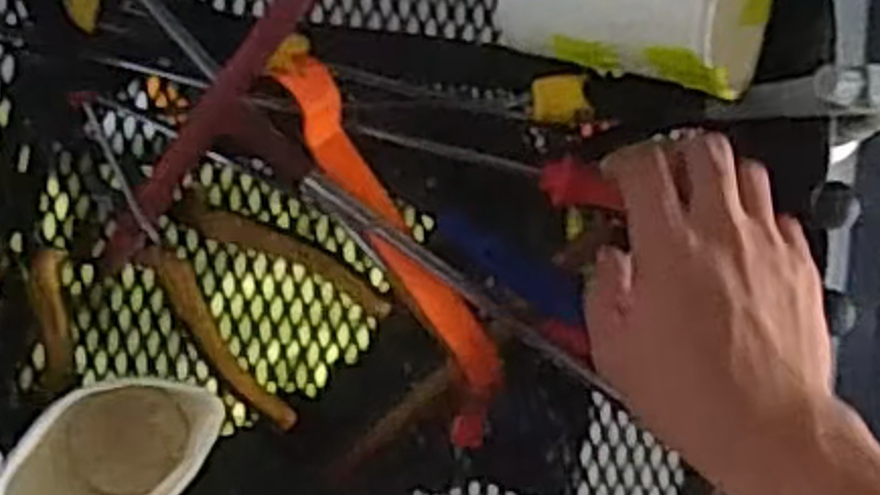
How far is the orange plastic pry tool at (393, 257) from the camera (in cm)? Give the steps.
Edges: (282, 48), (490, 392)
Actual size across the line of sight ≈ 19.0 cm
Size in pixels = √((490 − 282)² + (392 − 48)²) = 402 px
Focal length ≈ 1150 px
Depth = focal length × actual size / size in pixels = 1150 × 19.0 / 402 = 54.4 cm
